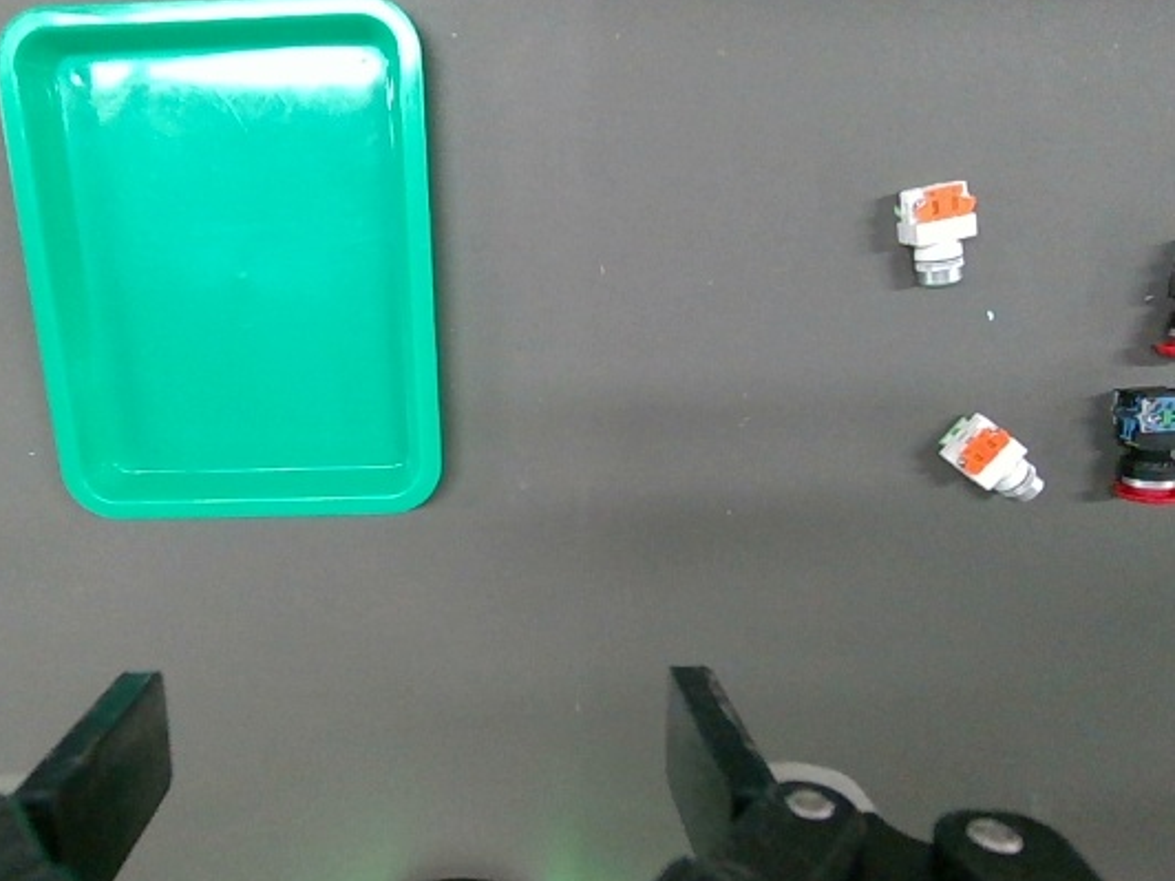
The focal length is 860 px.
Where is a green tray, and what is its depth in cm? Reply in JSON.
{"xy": [219, 166], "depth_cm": 55.9}
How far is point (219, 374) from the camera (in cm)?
59.5
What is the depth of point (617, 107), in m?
0.544
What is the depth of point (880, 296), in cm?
57.0
